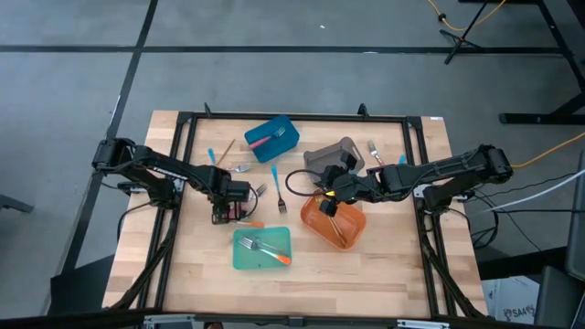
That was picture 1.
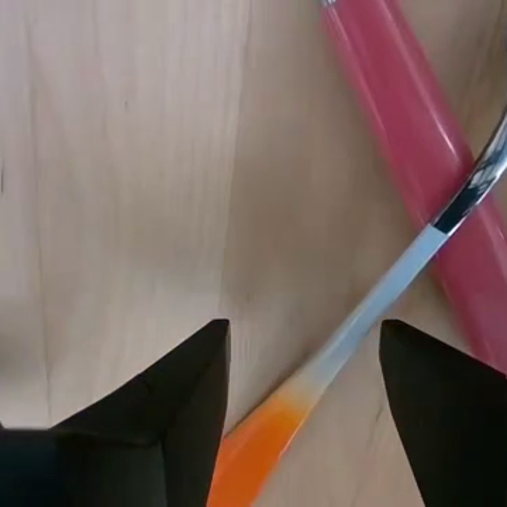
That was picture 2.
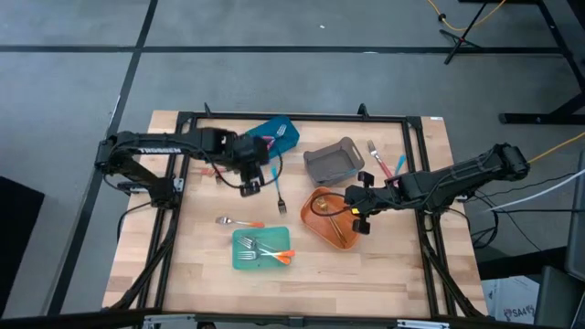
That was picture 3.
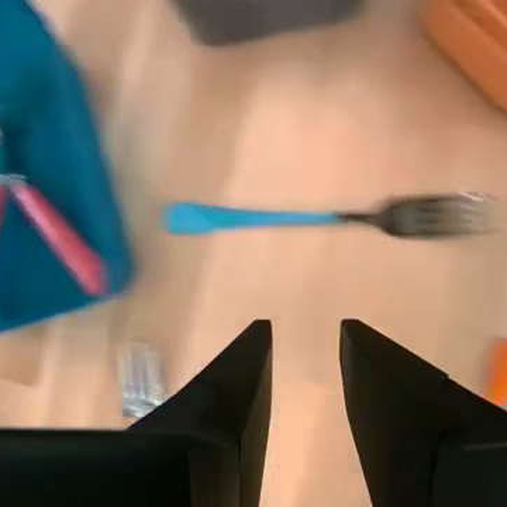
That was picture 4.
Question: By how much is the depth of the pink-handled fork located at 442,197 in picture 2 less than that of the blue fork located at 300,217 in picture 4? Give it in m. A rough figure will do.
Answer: 0.20 metres

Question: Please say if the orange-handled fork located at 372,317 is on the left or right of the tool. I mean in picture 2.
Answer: right

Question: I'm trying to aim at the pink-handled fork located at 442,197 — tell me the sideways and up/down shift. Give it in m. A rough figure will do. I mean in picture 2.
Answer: right by 0.03 metres, up by 0.03 metres

